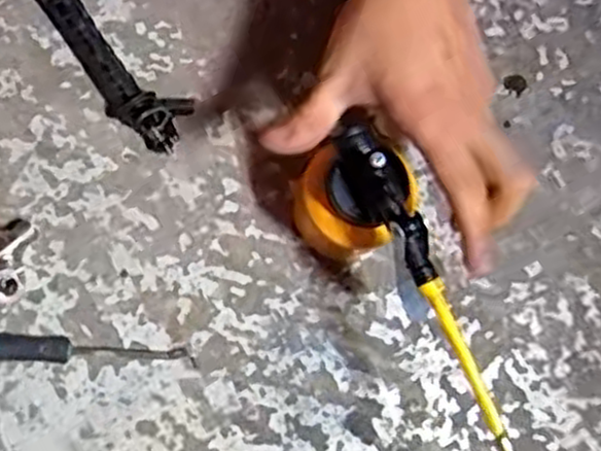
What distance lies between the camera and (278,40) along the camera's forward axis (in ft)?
1.665

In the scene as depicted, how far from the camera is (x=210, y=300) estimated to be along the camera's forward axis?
0.486 metres

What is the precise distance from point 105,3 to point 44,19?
0.134 feet

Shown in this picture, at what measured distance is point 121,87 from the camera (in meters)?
0.478

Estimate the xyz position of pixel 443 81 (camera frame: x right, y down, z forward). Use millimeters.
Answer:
(68, -71, 385)

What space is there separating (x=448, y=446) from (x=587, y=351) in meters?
0.103

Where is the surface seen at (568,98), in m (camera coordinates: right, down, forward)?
(0.173, -0.085, 0.529)

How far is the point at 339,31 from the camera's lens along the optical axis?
0.404 m

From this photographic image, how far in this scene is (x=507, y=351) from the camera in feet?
1.652

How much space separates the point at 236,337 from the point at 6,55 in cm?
23.2

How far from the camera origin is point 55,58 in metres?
0.492

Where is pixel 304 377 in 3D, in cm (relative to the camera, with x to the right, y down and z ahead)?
(0.0, 8.8, 48.9)

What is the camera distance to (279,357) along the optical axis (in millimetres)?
488

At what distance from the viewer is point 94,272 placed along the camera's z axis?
0.480 metres

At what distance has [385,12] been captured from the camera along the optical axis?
1.261 ft
